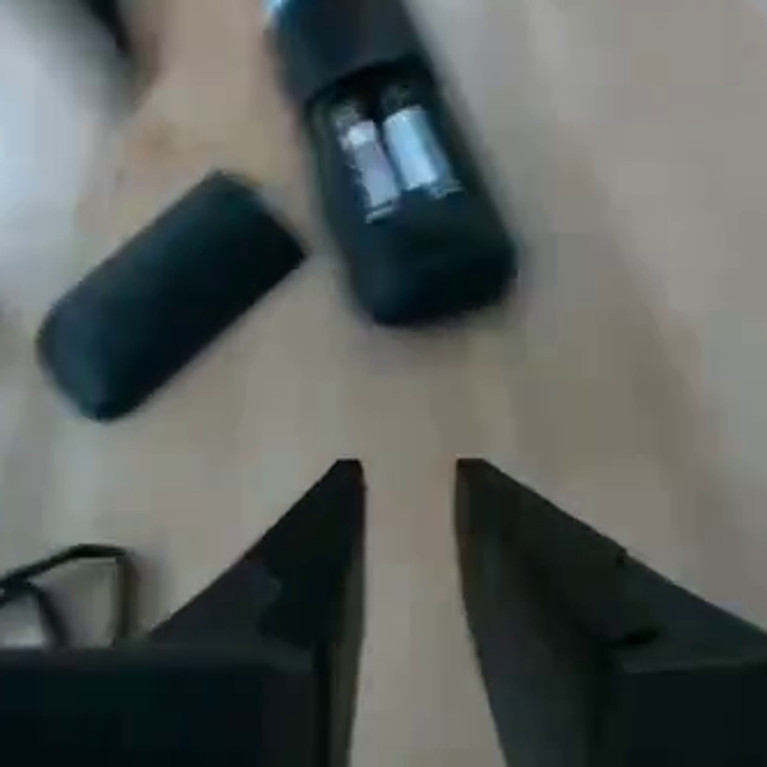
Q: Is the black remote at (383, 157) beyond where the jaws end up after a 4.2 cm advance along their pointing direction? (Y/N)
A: Y
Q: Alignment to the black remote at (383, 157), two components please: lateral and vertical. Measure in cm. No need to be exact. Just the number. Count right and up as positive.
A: [0, 4]
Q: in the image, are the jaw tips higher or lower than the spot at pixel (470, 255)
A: lower
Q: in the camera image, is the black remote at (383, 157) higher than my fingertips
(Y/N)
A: Y
